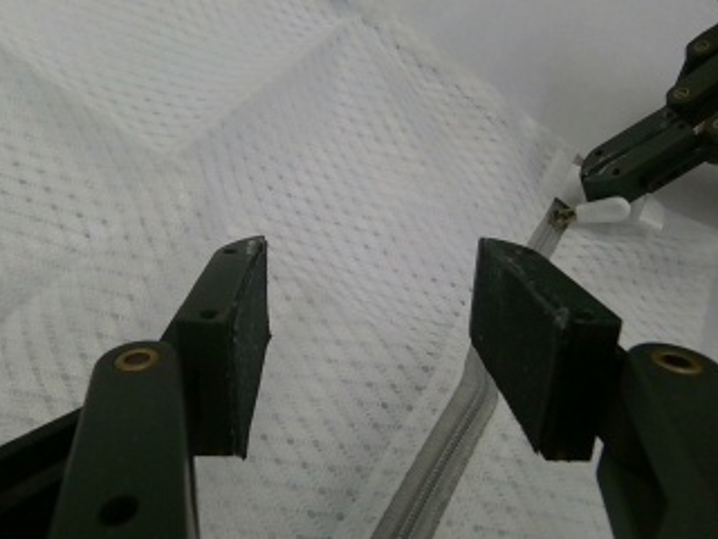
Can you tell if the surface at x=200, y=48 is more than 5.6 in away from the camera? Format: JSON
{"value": true}
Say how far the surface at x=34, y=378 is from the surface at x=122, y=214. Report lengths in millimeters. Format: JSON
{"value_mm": 56}
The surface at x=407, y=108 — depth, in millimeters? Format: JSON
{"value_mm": 218}
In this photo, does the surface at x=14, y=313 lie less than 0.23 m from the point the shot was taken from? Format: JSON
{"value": true}
